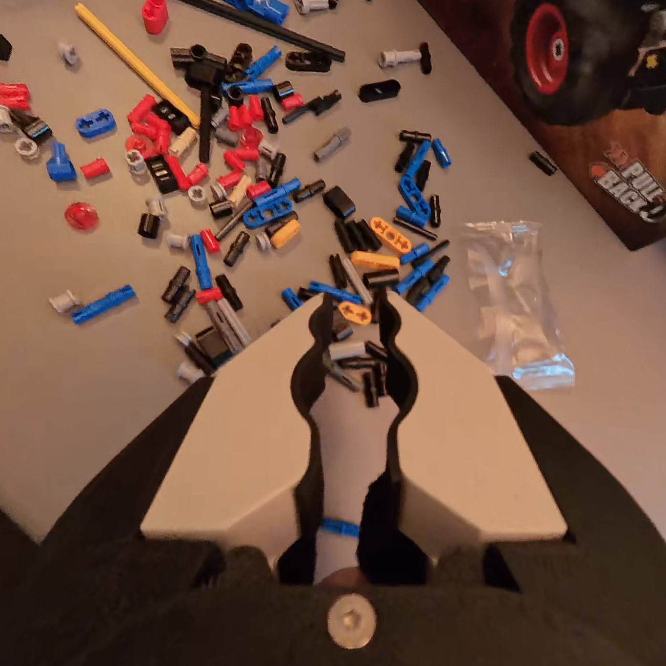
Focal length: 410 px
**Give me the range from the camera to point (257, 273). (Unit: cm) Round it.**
approximately 19cm

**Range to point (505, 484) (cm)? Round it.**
approximately 7cm

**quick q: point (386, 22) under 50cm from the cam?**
yep

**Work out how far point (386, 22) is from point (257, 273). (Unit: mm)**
approximately 162mm

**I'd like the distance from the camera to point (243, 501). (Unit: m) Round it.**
approximately 0.07m

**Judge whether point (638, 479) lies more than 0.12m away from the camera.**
yep

